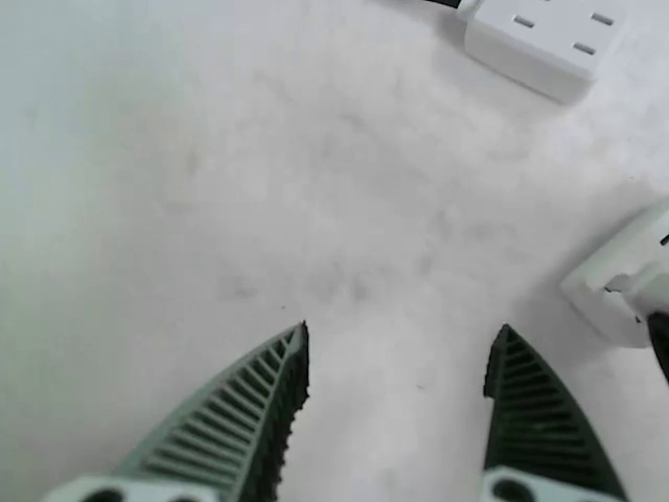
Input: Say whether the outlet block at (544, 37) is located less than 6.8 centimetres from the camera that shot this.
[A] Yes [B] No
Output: [B]
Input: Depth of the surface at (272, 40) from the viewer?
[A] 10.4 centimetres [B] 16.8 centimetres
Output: [B]
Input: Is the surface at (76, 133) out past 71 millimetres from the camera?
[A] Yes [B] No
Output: [A]
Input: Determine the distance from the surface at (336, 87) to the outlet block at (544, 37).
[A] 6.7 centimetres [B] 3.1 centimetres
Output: [A]
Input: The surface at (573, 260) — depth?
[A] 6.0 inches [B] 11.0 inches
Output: [A]
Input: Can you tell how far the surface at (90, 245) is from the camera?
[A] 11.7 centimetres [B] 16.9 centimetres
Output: [B]
